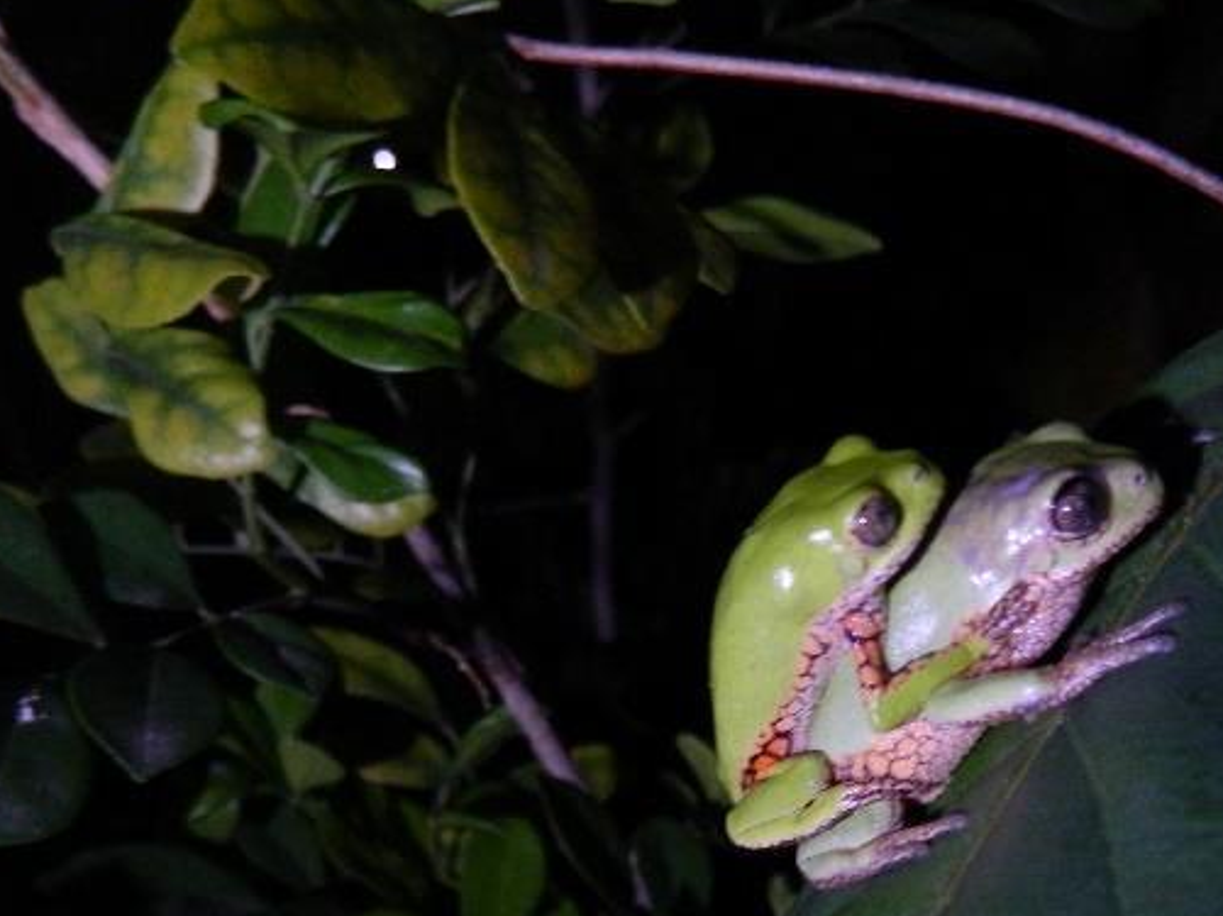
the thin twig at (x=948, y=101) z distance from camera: 0.21 meters.
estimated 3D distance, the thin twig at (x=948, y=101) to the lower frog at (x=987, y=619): 0.05 meters.
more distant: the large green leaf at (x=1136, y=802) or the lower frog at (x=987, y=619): The lower frog.
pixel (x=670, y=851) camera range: 0.27 meters.
